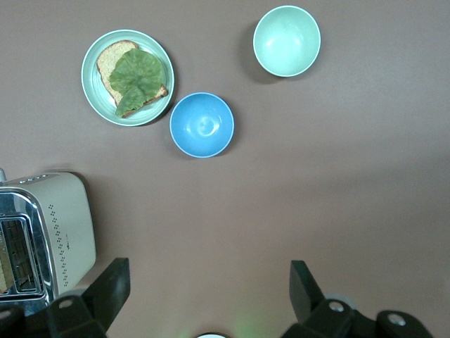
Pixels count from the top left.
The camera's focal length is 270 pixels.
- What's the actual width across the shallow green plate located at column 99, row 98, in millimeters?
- about 198 millimeters
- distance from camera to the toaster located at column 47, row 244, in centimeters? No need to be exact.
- about 48 centimeters
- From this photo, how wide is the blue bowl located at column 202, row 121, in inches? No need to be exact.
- about 5 inches
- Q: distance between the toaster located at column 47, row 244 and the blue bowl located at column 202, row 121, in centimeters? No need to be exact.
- about 38 centimeters
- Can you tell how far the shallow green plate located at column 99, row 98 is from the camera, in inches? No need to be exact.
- about 24 inches
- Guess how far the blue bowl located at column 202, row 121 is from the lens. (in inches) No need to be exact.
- about 24 inches
